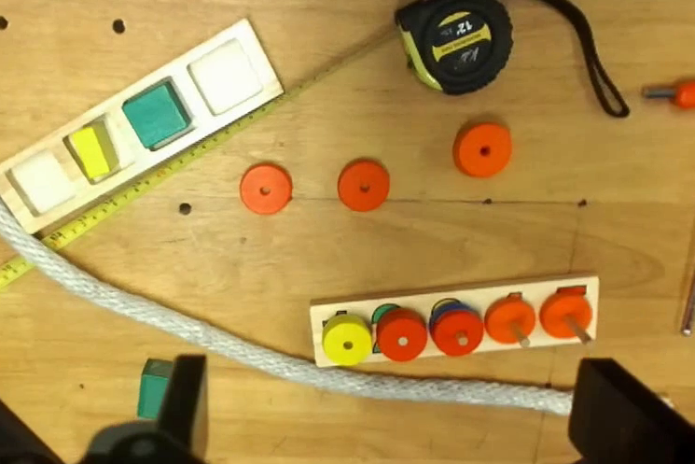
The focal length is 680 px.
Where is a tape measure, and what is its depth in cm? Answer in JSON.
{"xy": [464, 39], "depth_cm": 42.1}
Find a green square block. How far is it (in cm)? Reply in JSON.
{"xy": [158, 115], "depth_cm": 45.8}
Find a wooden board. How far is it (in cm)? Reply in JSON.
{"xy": [224, 76], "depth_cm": 46.3}
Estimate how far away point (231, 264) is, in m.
0.521
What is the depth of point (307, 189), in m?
0.496
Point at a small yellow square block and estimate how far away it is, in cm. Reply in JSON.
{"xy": [92, 151], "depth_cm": 46.6}
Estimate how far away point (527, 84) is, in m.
0.464
